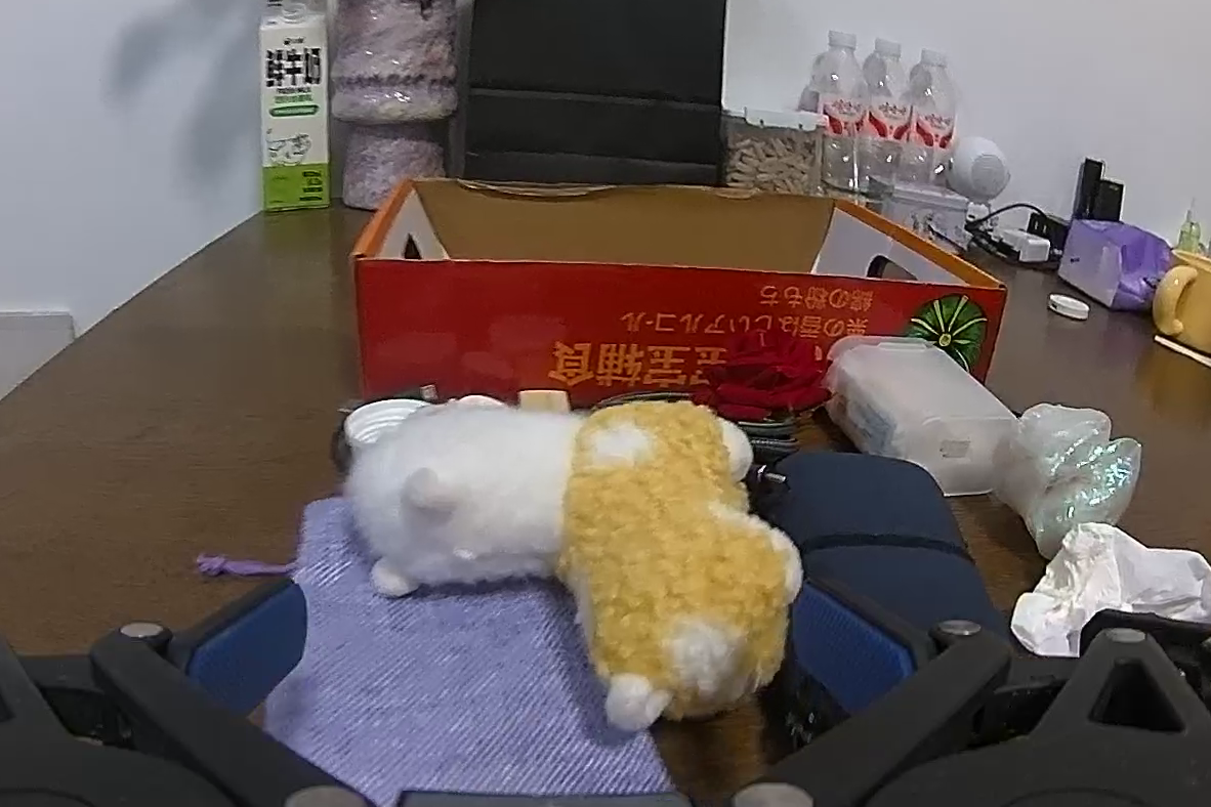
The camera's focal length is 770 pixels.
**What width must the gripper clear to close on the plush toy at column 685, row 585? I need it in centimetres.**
5.2

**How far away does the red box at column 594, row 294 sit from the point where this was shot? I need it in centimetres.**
32.8

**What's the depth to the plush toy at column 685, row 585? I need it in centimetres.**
17.3

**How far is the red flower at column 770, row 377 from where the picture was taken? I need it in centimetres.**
29.4

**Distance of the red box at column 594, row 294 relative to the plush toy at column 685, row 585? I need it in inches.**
7.0

